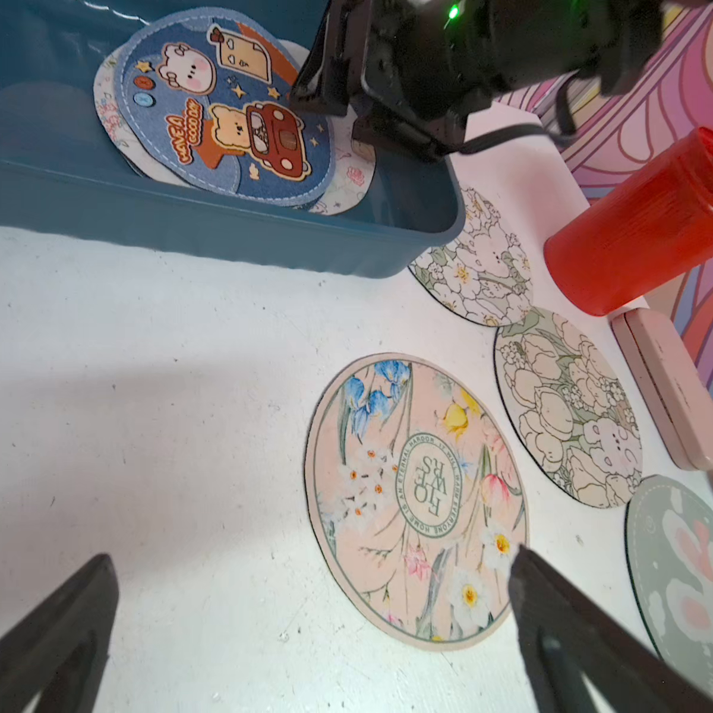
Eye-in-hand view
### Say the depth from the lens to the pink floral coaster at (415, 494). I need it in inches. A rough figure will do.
10

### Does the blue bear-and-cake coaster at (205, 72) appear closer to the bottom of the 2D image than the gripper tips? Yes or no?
No

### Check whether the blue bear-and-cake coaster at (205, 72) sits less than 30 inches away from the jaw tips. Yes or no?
Yes

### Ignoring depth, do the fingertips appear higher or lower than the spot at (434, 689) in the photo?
Higher

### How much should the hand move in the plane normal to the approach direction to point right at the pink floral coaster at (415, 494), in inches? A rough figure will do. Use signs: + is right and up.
3, -4

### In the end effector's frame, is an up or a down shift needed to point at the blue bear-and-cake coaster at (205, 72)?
up

